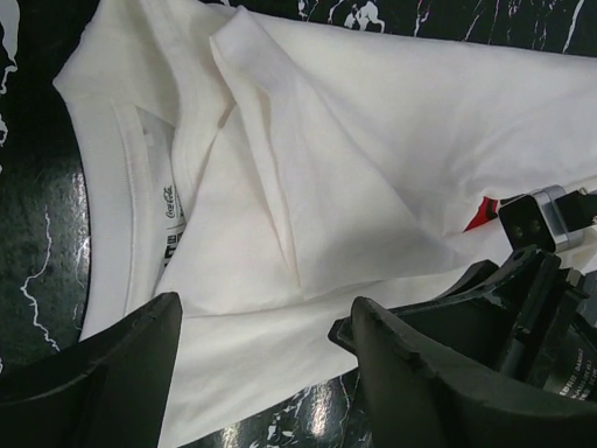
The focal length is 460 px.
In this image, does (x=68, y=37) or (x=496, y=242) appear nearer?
(x=68, y=37)

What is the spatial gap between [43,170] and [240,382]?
0.173 m

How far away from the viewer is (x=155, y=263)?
0.236 meters

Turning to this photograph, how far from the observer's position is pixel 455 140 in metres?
0.338

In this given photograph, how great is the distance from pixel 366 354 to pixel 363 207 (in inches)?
7.19

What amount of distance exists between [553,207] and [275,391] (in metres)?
0.213

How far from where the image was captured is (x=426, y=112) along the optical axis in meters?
0.310

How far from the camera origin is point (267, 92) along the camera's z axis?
0.201 m

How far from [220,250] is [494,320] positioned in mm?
157

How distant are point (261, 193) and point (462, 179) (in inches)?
7.15

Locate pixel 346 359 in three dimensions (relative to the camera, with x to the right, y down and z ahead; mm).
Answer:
(35, 100, 333)

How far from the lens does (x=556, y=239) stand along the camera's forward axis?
0.291 metres

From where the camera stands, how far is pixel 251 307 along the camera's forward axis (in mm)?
280

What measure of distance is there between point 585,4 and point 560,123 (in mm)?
94

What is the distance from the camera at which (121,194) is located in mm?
213

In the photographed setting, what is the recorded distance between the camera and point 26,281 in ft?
0.666

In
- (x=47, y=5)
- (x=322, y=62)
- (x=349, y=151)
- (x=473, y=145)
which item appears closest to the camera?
(x=47, y=5)

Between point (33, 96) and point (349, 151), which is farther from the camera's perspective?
point (349, 151)

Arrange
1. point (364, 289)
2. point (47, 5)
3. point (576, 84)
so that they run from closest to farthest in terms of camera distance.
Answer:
point (47, 5)
point (364, 289)
point (576, 84)

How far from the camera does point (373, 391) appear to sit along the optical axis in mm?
120

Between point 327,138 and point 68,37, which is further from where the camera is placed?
point 327,138

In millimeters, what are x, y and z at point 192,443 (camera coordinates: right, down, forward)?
(-73, 153, 305)

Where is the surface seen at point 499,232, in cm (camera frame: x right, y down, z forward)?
(17.6, 0.8, 40.8)
